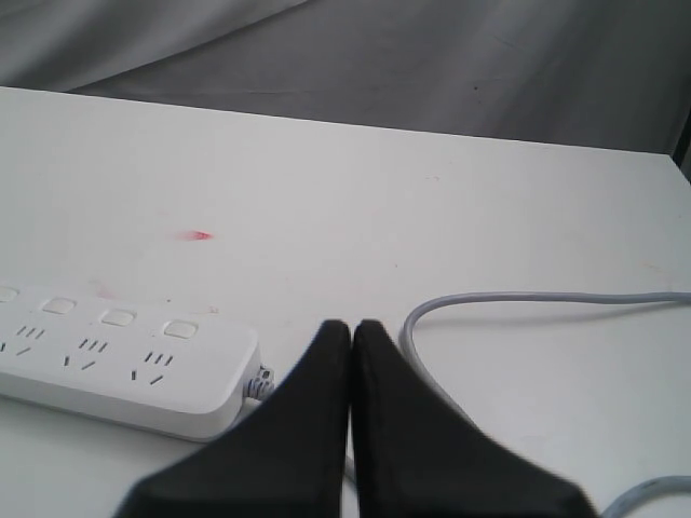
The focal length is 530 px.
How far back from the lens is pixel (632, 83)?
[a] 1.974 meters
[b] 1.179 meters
b
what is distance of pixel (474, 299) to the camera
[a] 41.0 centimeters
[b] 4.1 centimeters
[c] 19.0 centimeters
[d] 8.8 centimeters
a
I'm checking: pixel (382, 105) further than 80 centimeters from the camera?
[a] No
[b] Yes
b
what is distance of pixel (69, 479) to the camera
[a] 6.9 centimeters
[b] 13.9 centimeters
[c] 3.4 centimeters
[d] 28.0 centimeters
d
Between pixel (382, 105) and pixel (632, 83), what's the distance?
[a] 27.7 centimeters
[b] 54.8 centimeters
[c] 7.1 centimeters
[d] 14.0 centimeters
b
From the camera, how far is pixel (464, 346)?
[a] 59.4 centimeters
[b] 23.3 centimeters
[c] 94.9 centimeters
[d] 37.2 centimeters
d
